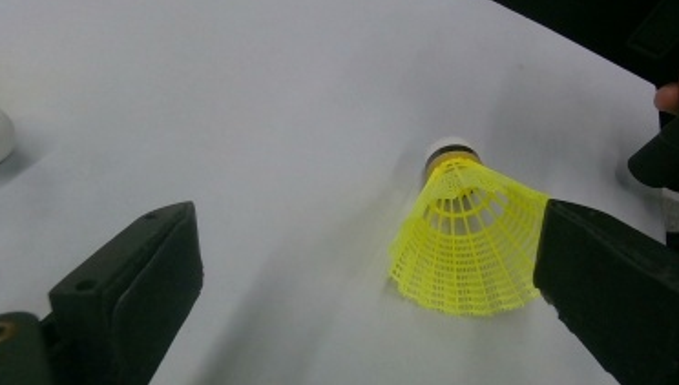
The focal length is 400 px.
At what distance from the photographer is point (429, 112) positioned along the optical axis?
0.792 feet

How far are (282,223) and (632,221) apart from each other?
203 mm

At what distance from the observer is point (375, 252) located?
17.3 cm

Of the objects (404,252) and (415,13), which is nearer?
(404,252)

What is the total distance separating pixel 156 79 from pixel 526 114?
22.8cm

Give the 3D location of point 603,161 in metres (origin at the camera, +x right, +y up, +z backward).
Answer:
(0.169, 0.020, -0.257)

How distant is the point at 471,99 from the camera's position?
0.852ft

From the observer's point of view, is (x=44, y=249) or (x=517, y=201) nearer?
(x=44, y=249)

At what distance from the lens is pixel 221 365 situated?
0.131 meters

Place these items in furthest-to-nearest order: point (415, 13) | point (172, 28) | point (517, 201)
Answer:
point (415, 13) → point (172, 28) → point (517, 201)

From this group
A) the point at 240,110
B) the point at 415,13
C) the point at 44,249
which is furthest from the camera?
the point at 415,13

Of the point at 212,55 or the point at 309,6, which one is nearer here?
the point at 212,55

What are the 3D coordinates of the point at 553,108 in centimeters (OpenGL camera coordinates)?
(14.9, 5.8, -27.8)

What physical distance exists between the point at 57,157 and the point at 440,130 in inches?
7.57

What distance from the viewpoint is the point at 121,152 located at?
170 millimetres

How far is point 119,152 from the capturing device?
6.67 inches

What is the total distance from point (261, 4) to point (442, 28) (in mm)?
137

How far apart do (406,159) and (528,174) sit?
7.7cm

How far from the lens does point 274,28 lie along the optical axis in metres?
0.252

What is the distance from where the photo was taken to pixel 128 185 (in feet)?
0.529

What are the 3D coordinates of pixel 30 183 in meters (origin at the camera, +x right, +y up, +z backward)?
(-0.121, 0.004, -0.151)

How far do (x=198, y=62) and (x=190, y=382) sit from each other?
0.163m

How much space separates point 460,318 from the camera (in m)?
0.165
